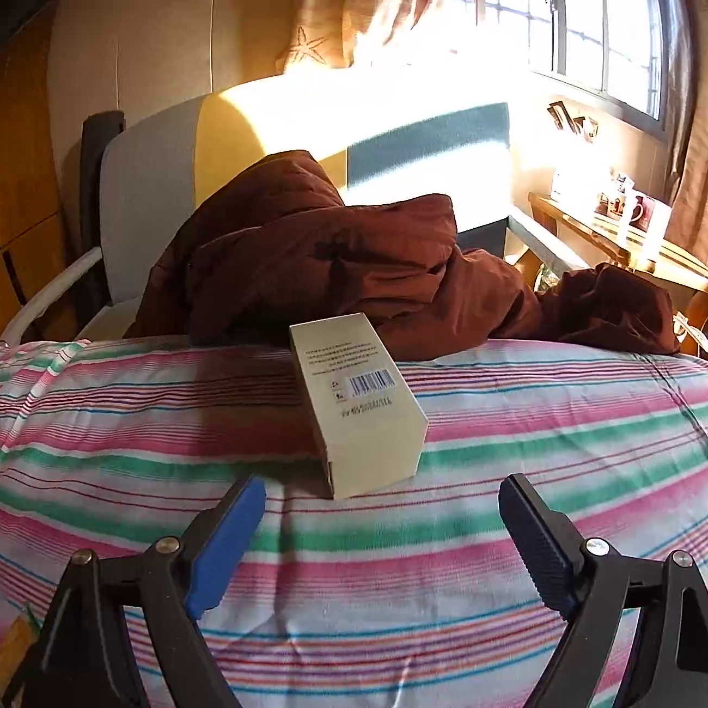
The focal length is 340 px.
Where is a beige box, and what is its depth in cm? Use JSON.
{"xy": [369, 421], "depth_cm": 14.5}
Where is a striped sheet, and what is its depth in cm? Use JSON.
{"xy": [399, 596], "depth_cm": 13.1}
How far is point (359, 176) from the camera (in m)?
0.601
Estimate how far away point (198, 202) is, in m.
0.606
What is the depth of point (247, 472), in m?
0.175
